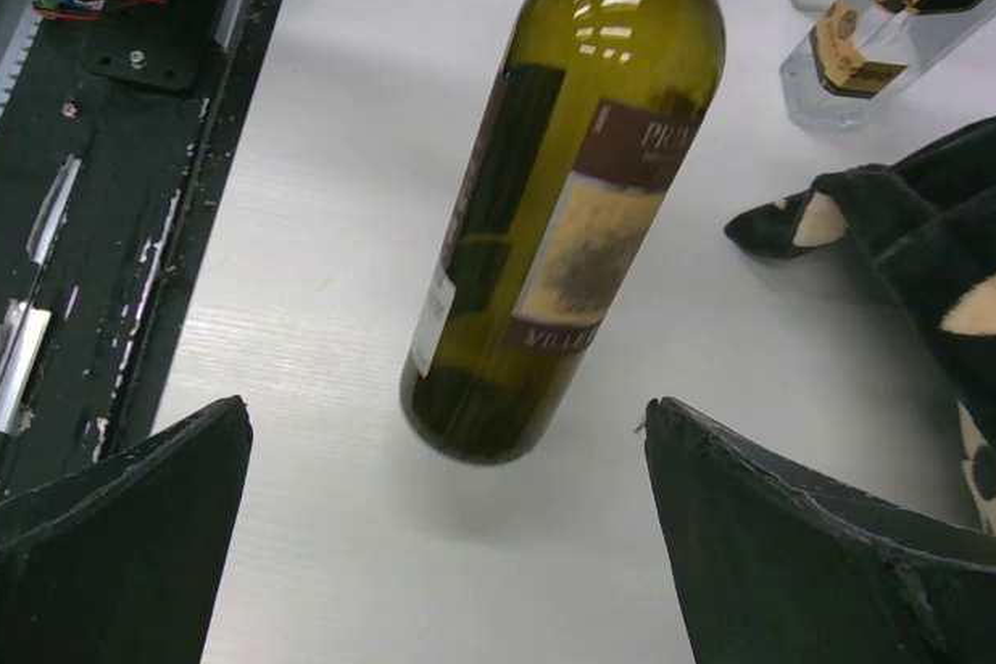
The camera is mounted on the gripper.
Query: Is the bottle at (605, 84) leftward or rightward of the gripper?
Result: Right.
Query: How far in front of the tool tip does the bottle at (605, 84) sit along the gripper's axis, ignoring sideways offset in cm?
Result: 11.6 cm.
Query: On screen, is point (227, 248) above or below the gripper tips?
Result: Above.
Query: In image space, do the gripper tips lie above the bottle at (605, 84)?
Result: No.
